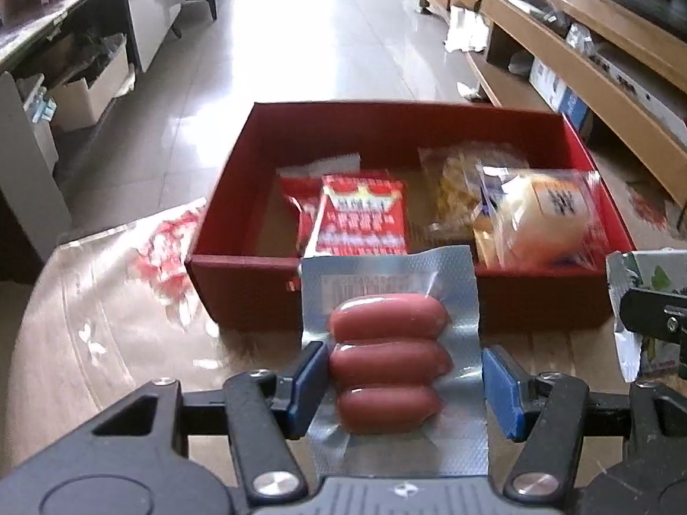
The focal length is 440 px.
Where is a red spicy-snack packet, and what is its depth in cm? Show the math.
Position in the image: (360, 220)
Edges: (316, 215), (404, 214)
Span in the image = √((404 − 316)² + (215 − 214)²) = 88 px
True span ≈ 5.3 cm
Distance = focal length × true span / span in the image = 440 × 5.3 / 88 = 26.5 cm
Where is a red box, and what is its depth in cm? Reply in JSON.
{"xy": [248, 292], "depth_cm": 24.7}
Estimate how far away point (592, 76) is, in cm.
55.8
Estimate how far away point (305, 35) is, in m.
1.326
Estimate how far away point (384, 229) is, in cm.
25.0
